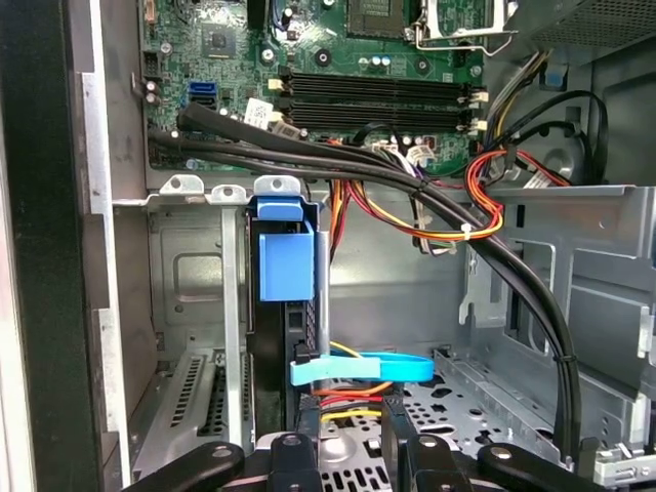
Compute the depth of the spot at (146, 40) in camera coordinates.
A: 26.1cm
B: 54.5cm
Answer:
A
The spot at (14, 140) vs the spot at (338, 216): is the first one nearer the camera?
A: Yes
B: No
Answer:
A
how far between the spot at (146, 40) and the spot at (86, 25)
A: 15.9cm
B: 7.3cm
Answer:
A
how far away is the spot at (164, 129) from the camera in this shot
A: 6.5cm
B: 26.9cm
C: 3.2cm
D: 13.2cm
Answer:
B
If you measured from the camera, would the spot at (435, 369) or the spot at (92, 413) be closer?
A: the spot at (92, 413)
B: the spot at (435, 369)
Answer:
A
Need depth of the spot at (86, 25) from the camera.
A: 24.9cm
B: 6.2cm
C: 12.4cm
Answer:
C
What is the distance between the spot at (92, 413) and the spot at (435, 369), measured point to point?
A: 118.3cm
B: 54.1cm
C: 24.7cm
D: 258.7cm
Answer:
C
